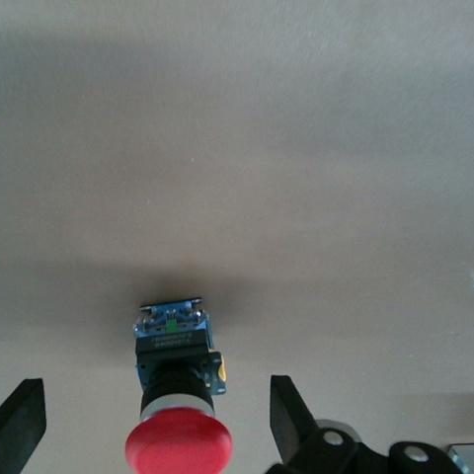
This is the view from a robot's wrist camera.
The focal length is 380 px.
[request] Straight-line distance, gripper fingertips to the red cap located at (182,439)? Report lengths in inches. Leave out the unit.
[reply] 1.4
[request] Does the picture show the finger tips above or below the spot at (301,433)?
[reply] above
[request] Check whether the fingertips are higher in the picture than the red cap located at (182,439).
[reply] yes
